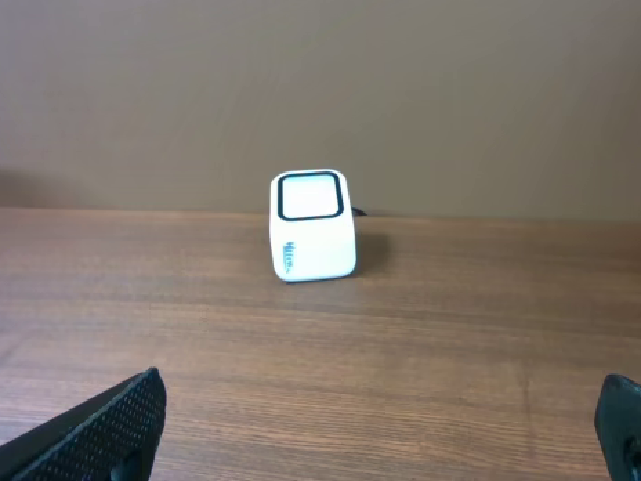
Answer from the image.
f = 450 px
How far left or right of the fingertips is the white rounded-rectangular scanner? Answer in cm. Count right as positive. -8
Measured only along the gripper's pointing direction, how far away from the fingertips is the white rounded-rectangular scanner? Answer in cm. 40
